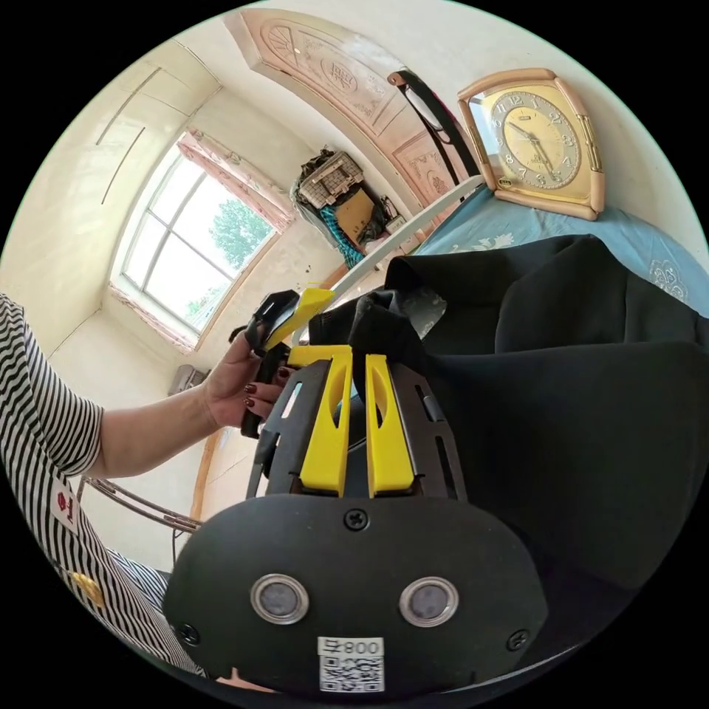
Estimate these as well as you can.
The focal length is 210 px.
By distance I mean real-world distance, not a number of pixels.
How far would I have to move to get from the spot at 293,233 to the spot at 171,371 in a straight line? Somewhere around 3.50 meters.
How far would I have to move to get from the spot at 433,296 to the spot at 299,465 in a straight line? Somewhere around 0.47 meters.
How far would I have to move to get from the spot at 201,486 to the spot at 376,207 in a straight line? Somewhere around 4.68 meters.
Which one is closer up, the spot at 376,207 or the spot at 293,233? The nearer one is the spot at 376,207.
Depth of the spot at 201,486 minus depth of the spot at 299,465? by 2.42 meters
